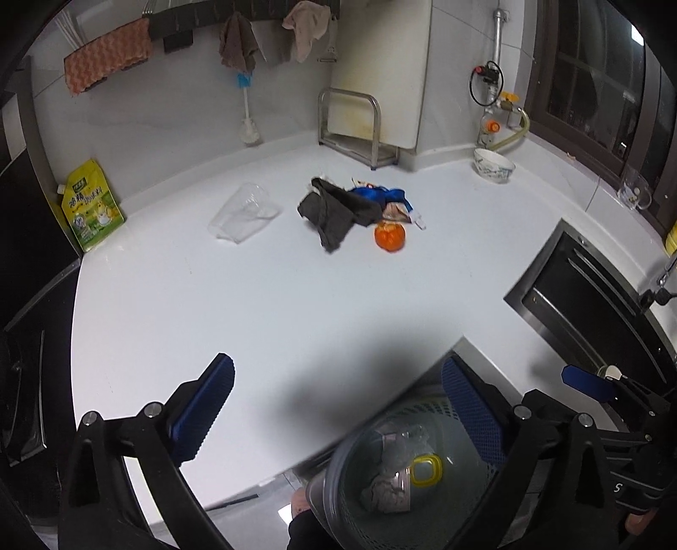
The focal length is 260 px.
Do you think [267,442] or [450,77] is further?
[450,77]

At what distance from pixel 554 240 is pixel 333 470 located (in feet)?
1.903

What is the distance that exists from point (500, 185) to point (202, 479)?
31.32 inches

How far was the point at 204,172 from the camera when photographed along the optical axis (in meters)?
0.503

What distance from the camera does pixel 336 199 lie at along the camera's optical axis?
1.130 feet

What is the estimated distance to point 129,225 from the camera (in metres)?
0.411

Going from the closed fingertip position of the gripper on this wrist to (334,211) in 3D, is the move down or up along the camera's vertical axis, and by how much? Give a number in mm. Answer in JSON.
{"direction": "up", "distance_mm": 133}

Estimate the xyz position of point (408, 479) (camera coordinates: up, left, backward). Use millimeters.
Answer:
(-390, -140, -394)

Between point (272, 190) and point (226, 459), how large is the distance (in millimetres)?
447

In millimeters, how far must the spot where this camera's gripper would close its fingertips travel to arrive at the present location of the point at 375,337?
146

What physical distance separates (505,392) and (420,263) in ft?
0.668

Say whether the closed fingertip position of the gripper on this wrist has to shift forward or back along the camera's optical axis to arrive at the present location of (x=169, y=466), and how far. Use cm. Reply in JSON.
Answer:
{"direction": "back", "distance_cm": 8.8}

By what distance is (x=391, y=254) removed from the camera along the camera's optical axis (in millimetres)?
353

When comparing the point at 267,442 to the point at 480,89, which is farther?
the point at 480,89

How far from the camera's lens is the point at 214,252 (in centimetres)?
35.0

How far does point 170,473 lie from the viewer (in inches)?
1.58

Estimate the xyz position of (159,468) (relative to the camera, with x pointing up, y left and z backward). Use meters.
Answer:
(-0.046, 0.045, -0.040)

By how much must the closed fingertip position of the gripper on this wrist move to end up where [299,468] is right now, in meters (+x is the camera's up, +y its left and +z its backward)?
(-0.135, 0.036, -0.061)

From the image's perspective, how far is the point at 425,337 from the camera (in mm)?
269

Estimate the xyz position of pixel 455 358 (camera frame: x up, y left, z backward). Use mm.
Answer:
(-33, -52, -104)

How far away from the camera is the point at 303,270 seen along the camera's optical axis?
12.94 inches

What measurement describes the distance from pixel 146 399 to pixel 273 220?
31.9 centimetres

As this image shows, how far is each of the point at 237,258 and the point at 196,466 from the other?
0.884 ft

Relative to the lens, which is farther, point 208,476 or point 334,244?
point 334,244

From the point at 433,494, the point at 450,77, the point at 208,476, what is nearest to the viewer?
the point at 208,476

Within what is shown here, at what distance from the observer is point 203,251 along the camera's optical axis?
354 mm

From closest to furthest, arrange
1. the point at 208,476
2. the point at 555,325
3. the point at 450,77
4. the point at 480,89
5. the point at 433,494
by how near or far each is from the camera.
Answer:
the point at 208,476, the point at 555,325, the point at 433,494, the point at 450,77, the point at 480,89
